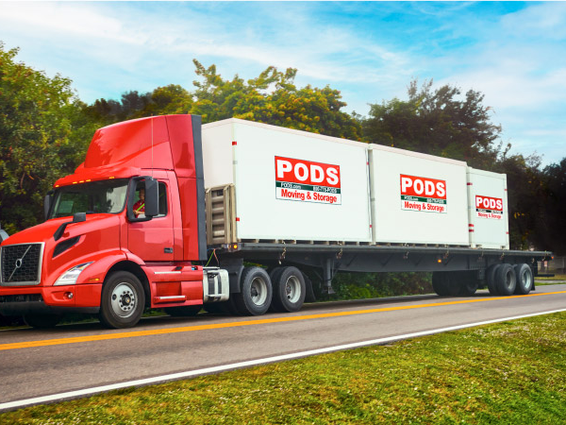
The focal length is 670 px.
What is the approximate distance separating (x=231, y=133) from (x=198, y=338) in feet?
17.7

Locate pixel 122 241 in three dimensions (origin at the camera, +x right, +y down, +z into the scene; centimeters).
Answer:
(-289, 52, 1194)

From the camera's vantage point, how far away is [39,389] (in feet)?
20.4

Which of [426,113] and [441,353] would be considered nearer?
[441,353]

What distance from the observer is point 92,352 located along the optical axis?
27.8 feet

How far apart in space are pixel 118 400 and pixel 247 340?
14.2 ft

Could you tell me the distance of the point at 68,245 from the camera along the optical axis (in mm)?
11259

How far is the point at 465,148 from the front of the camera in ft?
126

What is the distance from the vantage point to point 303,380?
21.5 feet

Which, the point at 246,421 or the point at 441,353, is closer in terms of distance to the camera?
the point at 246,421

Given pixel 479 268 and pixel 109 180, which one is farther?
pixel 479 268

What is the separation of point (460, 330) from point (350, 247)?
230 inches

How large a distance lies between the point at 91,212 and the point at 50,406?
7269 millimetres

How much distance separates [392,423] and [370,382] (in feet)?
3.14

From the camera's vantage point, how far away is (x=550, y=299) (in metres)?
19.3

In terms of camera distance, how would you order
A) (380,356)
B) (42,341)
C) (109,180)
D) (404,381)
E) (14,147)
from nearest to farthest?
1. (404,381)
2. (380,356)
3. (42,341)
4. (109,180)
5. (14,147)

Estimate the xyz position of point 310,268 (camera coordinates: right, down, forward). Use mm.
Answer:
(714, 1441, 17134)

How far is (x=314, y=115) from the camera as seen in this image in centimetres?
3127

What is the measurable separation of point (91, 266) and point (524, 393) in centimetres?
724

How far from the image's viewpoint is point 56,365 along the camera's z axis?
24.9 ft

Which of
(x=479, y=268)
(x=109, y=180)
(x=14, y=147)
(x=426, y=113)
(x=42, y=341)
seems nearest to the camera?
(x=42, y=341)

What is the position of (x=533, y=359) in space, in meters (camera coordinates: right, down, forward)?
(3.19, 1.87, 8.53)

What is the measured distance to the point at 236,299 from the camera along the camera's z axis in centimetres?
1423
